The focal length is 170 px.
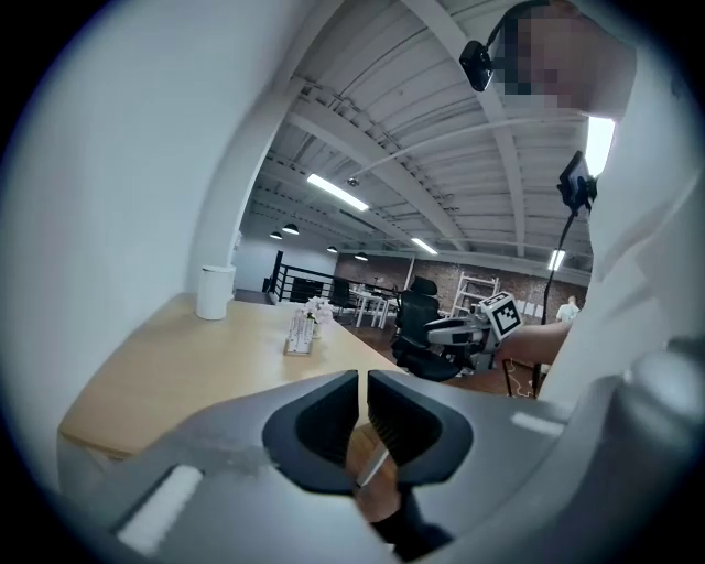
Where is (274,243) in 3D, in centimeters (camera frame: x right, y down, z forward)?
(-221.9, -112.7, 423.8)

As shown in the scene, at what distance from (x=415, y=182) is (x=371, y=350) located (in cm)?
279.4

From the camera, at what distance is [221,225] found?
1.01 m

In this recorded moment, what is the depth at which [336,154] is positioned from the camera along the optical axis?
2.21 m

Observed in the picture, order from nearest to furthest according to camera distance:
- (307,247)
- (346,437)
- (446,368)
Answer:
1. (346,437)
2. (446,368)
3. (307,247)

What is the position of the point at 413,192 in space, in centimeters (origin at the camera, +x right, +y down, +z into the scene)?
(95.0, -153.0, 245.5)

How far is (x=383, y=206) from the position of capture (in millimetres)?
3528

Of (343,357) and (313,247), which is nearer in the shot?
(343,357)

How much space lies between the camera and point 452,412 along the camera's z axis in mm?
53

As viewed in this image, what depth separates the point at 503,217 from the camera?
2.42 metres

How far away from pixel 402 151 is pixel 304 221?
3500 millimetres

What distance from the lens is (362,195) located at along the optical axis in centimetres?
328.3

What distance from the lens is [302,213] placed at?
420.0 centimetres

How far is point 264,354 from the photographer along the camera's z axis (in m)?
0.52

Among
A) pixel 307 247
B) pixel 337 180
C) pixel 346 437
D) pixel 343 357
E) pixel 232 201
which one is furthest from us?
pixel 307 247

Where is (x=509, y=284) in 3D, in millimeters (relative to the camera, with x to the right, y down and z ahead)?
(3777, -7, 3247)

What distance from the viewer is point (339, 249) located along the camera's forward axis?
16.455ft

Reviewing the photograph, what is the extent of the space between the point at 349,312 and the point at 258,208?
368.3cm

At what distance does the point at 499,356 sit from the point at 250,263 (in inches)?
195.70

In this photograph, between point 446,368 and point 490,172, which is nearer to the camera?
point 446,368

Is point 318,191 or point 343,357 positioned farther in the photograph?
point 318,191

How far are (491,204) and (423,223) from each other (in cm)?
162.7

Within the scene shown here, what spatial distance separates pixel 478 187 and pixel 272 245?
4.76 m
